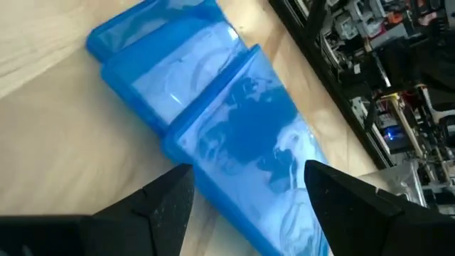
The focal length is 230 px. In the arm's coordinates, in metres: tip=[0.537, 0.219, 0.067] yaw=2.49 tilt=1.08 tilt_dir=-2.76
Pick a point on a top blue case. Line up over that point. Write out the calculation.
Top blue case: at (248, 192)
Going straight down, the gripper lands at: (206, 183)
Offset right in the picture ≈ 0.035 m
Offset up in the picture ≈ 0.000 m
Picture right, in the arm's axes = (cos(yaw), sin(yaw)) = (cos(2.49), sin(2.49)) = (-0.795, 0.606)
Picture up, in the arm's axes = (-sin(yaw), cos(yaw)) = (-0.606, -0.795)
Move = offset right × picture right + offset up × picture up = 0.035 × (-0.795, 0.606) + 0.000 × (-0.606, -0.795) = (-0.028, 0.021) m
Target = tip + move = (0.537, 0.219) + (-0.028, 0.021) = (0.509, 0.240) m
Distance to move = √((-0.028)² + 0.021²) = 0.035 m
Lined up before the move (within 0.02 m)? 0.035 ≥ 0.02, so no
